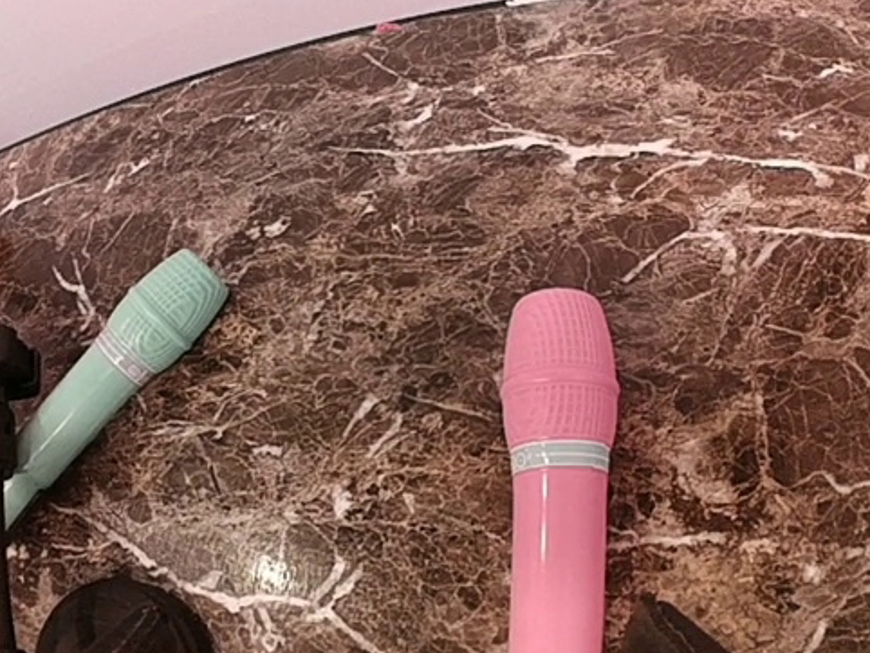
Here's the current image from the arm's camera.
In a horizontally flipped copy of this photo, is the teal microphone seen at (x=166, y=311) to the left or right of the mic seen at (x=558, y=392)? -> right
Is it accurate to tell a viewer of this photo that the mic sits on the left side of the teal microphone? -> no
